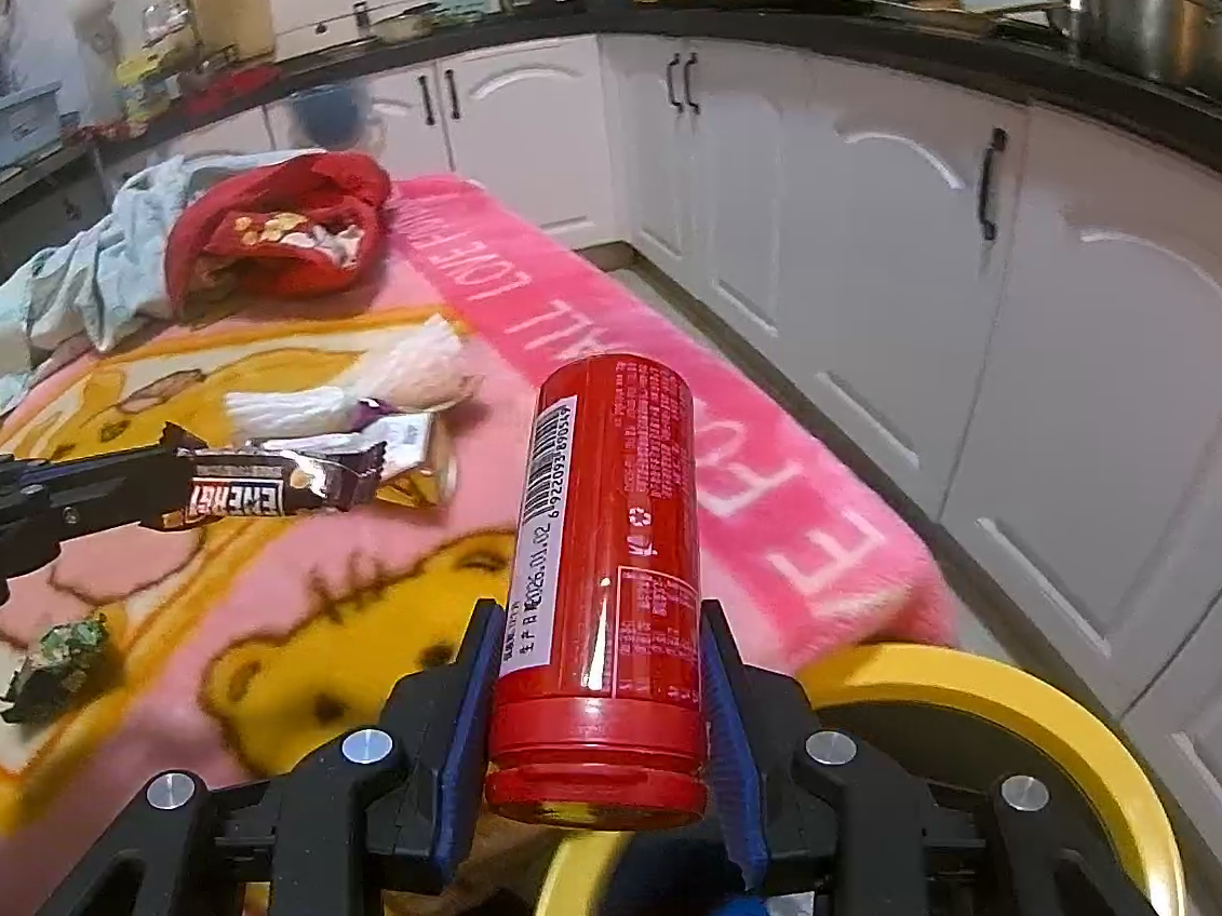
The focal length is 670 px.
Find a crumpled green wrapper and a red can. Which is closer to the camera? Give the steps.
Crumpled green wrapper: at (57, 664), depth ≈ 21.4 cm
Red can: at (605, 582), depth ≈ 10.2 cm
Depths: 10.2 < 21.4
Closer: red can
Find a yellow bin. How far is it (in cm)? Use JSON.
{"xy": [1015, 700], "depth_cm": 24.2}
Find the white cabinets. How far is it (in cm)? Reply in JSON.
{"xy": [1142, 419], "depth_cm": 48.2}
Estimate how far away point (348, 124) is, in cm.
130.8
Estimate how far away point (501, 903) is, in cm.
22.5
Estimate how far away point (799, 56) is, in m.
0.804
